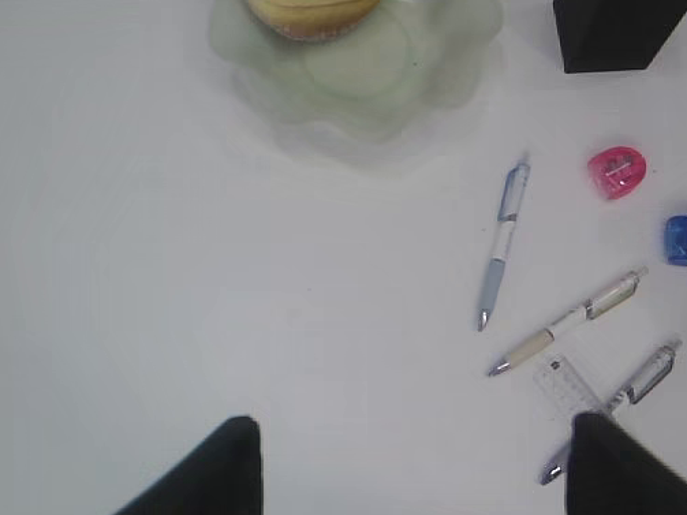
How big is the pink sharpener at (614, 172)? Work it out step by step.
Real size ≈ 4.0 cm
Opposite edges: (595, 182), (643, 159)
Size in the image = √((643 - 595)² + (182 - 159)²) = 53 px
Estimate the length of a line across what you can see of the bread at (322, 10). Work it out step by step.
Real size ≈ 9.0 cm
Opposite edges: (254, 10), (369, 10)
Size in the image = 369 - 254 = 115 px
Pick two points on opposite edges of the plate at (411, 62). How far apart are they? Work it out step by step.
Real size ≈ 18.9 cm
Opposite edges: (228, 60), (482, 60)
Size in the image = 482 - 228 = 254 px
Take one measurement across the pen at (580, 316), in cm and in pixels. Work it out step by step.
Real size ≈ 13.9 cm
Opposite edges: (490, 375), (642, 276)
Size in the image = √((642 - 490)² + (375 - 276)²) = 181 px
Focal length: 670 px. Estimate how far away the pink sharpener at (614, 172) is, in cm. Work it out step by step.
Distance from the camera = focal length × real size / size in the image = 670 × 4.0 / 53 = 50.6 cm
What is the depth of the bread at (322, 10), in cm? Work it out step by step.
Distance from the camera = focal length × real size / size in the image = 670 × 9.0 / 115 = 52.4 cm
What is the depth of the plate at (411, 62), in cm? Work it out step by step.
Distance from the camera = focal length × real size / size in the image = 670 × 18.9 / 254 = 49.9 cm
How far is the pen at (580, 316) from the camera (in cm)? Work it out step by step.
Distance from the camera = focal length × real size / size in the image = 670 × 13.9 / 181 = 51.5 cm
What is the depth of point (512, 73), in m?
0.556
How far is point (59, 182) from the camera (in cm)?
50.5
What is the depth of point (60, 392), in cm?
46.4
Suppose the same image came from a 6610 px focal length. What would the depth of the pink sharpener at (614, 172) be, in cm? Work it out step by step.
Distance from the camera = focal length × real size / size in the image = 6610 × 4.0 / 53 = 498.9 cm
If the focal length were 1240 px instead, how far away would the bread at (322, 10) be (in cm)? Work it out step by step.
Distance from the camera = focal length × real size / size in the image = 1240 × 9.0 / 115 = 97.0 cm
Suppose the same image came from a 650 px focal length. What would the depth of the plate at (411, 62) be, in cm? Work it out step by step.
Distance from the camera = focal length × real size / size in the image = 650 × 18.9 / 254 = 48.4 cm
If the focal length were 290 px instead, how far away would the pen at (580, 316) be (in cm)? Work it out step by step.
Distance from the camera = focal length × real size / size in the image = 290 × 13.9 / 181 = 22.3 cm
